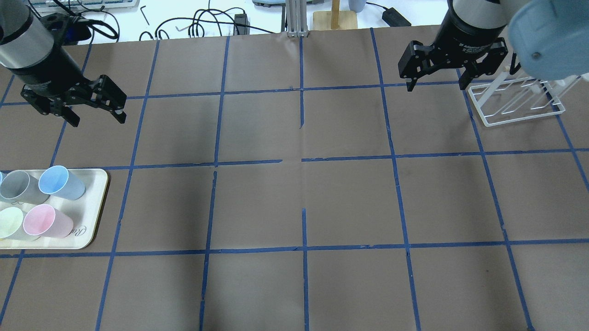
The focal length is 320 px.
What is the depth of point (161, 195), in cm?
86.4
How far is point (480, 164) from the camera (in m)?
0.850
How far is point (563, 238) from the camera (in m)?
0.768
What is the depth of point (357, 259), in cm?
76.8
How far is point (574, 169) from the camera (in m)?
0.832
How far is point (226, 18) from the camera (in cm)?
122.0
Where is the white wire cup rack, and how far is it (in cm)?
(499, 102), 91.5 cm
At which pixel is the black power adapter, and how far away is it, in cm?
(390, 16), 116.0 cm
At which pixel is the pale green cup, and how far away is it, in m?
(11, 219), 0.806 m
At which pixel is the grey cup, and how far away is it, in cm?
(20, 187), 82.4 cm
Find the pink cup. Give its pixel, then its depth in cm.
(44, 219), 81.5 cm
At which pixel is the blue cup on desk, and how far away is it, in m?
(357, 6), 1.179 m
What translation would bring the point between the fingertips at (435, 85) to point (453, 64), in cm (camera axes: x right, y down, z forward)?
-0.3, -1.5, -7.2
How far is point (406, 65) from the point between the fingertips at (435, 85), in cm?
10.4
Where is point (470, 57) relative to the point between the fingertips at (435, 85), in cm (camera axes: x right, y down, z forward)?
-0.5, -0.8, -12.7
